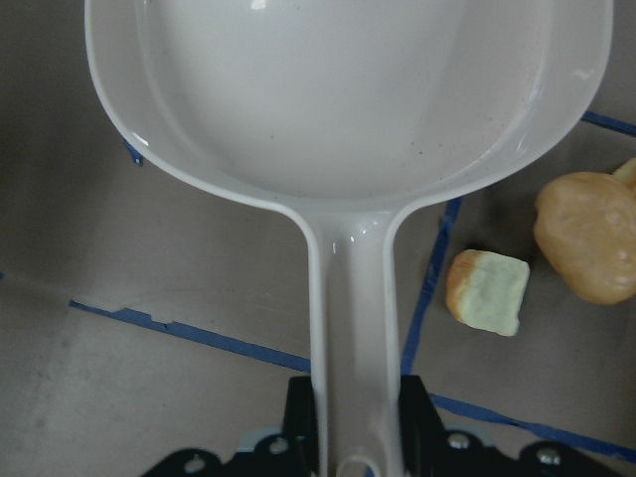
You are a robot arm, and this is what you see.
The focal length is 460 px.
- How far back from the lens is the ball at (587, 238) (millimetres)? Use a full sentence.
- Measured from the camera, the ball at (587, 238) is 326 millimeters away.
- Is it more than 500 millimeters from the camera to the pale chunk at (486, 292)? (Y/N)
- N
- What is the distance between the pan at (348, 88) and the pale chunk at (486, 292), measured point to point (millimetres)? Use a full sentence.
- The real-world distance between the pan at (348, 88) and the pale chunk at (486, 292) is approximately 207 millimeters.
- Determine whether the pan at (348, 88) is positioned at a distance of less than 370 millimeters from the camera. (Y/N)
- Y
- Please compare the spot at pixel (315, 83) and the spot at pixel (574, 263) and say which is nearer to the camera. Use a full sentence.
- In the comparison between the spot at pixel (315, 83) and the spot at pixel (574, 263), the closer to the camera is the spot at pixel (315, 83).
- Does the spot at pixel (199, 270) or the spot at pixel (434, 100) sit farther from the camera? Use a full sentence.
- Between the spot at pixel (199, 270) and the spot at pixel (434, 100), the greater distance from the camera belongs to the spot at pixel (199, 270).
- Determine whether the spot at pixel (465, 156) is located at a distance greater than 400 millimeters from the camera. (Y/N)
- N
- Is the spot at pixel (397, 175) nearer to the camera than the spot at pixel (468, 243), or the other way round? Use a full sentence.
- Of the spot at pixel (468, 243) and the spot at pixel (397, 175), the one in front from the camera's view is the spot at pixel (397, 175).
